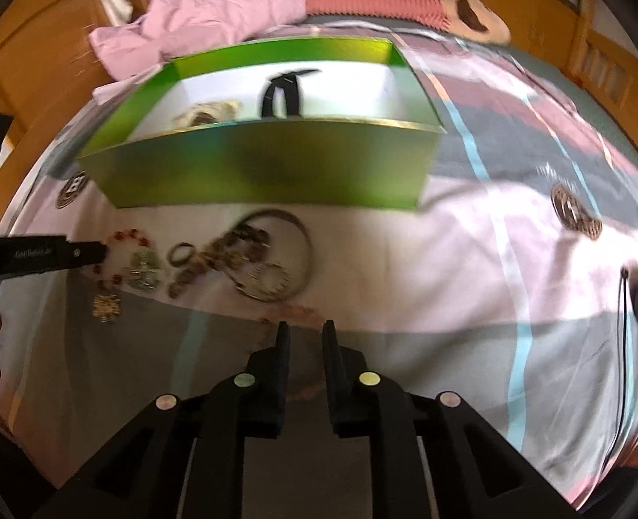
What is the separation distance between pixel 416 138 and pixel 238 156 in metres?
0.105

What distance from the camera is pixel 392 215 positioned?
17.9 cm

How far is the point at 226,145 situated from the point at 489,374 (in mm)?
208

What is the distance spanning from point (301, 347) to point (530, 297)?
0.163 meters

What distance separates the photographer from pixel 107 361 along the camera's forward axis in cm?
13.1

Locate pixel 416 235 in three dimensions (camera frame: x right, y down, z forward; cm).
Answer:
(6.6, -1.7, 17.1)

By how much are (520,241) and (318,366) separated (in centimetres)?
18.0

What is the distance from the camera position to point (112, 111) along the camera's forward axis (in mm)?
288

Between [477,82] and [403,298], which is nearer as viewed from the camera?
[403,298]

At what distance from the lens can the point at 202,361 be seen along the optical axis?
13.5cm

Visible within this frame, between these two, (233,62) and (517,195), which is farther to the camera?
(233,62)

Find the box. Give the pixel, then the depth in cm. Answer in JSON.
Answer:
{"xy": [268, 167], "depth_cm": 15.6}

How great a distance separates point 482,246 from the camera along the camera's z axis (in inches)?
6.50

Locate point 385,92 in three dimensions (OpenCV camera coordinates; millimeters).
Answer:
(84, -206, 271)

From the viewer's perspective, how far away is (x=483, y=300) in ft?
0.478

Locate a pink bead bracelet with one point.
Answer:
(299, 312)

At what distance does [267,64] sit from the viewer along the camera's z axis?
24.9 centimetres

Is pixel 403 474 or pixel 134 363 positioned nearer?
pixel 403 474

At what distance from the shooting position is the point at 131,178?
0.163m
